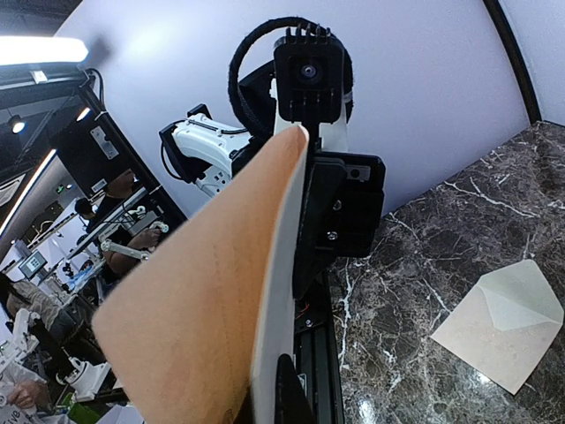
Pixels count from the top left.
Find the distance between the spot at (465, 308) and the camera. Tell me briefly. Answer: Around 14.5 inches.
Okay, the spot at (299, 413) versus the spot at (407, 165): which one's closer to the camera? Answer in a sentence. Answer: The spot at (299, 413) is in front.
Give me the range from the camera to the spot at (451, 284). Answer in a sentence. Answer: I'd estimate 16.6 inches.
